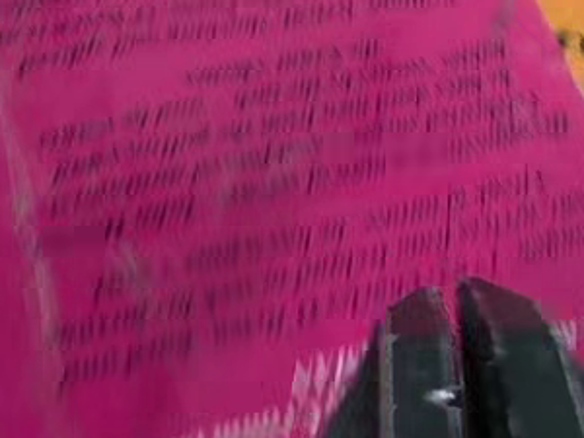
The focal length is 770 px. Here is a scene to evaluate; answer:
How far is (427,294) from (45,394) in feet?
0.205

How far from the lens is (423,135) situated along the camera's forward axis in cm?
13.6

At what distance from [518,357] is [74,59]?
0.099m

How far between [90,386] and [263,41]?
67 mm

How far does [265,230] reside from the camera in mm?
128

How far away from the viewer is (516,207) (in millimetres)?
132

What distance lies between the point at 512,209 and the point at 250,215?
4.6cm

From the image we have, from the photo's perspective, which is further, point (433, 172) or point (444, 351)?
point (433, 172)

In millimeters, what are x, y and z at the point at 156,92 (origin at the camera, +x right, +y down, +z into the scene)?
(-23, -22, 137)

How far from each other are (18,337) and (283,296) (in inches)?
1.60

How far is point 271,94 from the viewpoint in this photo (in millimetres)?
137

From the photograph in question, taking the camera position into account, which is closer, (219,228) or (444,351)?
(444,351)

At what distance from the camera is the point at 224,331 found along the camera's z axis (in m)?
0.122

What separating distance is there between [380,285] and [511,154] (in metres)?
0.036

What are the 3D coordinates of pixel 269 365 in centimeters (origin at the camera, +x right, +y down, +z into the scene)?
(-0.3, 2.3, 12.0)

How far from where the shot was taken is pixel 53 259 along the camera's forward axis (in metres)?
0.125

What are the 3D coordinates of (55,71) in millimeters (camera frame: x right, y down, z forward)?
(-41, -26, 138)

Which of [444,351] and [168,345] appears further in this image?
[168,345]

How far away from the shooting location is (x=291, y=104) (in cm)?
13.7

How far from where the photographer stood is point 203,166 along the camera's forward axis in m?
0.132

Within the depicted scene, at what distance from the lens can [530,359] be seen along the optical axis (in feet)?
0.234
